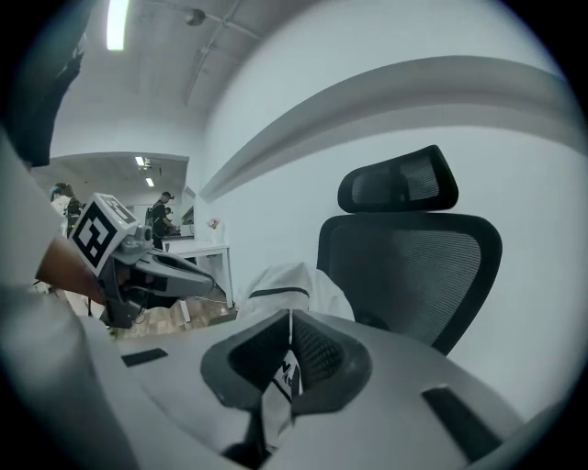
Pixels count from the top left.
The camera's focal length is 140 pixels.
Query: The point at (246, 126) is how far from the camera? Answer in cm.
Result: Around 74.3 cm.
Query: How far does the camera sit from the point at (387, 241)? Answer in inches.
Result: Around 13.4 in.
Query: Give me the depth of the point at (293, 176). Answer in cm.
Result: Around 69.1 cm.
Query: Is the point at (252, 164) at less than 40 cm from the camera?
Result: No.
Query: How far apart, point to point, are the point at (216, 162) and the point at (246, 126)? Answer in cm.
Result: Around 62.6 cm.
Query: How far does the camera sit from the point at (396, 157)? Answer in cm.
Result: Around 33.0 cm.
